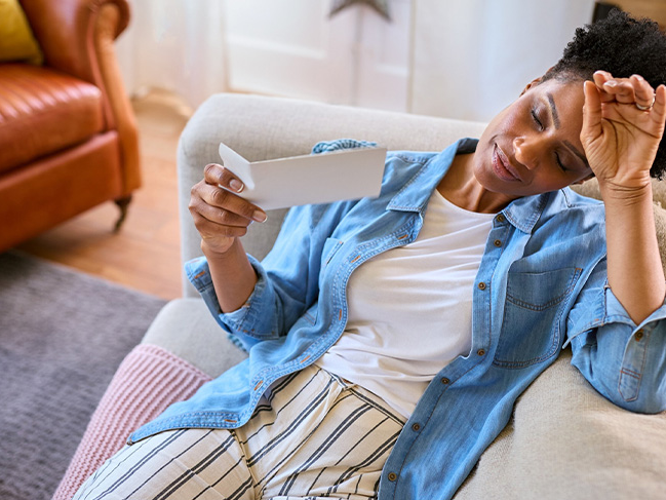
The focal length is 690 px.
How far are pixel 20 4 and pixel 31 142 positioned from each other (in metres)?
0.53

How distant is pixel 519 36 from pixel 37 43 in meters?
1.65

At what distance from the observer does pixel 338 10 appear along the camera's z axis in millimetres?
2801

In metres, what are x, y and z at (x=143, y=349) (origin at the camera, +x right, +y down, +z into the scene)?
(-0.36, 0.19, 1.33)

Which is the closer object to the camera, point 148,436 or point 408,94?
point 148,436

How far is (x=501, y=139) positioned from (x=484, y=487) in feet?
1.62

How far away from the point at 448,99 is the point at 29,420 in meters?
1.88

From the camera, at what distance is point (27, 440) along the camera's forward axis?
5.33 ft

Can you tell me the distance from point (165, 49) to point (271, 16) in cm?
50

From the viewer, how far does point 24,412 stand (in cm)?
169

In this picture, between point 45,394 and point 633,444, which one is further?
point 45,394

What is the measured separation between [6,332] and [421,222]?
1.33 meters

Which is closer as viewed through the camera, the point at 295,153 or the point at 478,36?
the point at 295,153

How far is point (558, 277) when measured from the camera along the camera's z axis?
1.05 metres

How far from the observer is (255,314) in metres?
1.14

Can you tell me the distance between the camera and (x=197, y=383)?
1268 mm

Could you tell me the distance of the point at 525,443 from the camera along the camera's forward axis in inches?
36.5

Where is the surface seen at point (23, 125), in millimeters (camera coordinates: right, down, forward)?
(-846, -339, 1887)

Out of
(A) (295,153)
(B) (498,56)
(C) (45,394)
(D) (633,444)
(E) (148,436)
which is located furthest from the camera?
(B) (498,56)

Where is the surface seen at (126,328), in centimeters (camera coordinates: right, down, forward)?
(-58, 22, 195)

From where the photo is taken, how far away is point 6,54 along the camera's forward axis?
208cm

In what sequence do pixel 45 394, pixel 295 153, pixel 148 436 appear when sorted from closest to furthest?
pixel 148 436, pixel 295 153, pixel 45 394

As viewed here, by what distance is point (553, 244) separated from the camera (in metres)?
1.07
